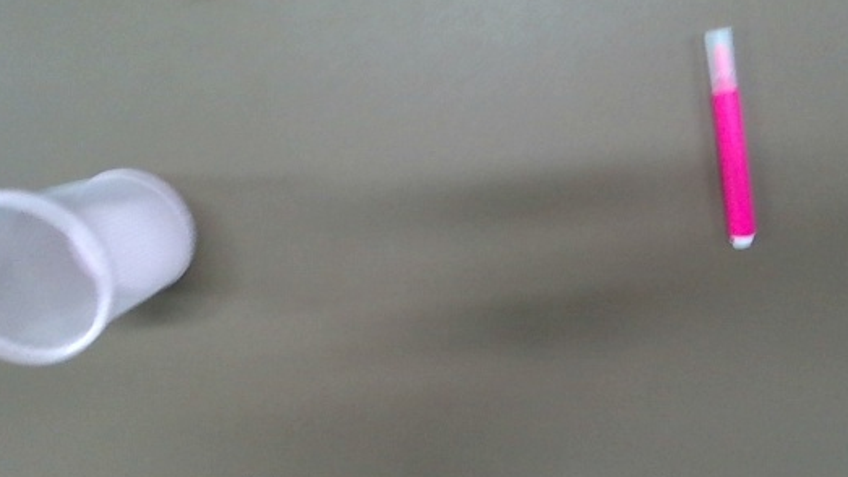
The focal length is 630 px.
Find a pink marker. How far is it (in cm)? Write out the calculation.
Pixel: (733, 154)
Edges: (717, 30), (744, 248)
Apparent size = sqrt((744 - 717)^2 + (248 - 30)^2) = 220 px
True size ≈ 13.2 cm
Distance = focal length * true size / apparent size = 630 * 13.2 / 220 = 37.8 cm
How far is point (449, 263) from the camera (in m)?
0.410
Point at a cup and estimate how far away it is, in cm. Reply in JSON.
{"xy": [109, 219], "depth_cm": 34.3}
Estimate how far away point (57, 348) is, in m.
0.345
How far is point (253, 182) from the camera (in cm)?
39.7
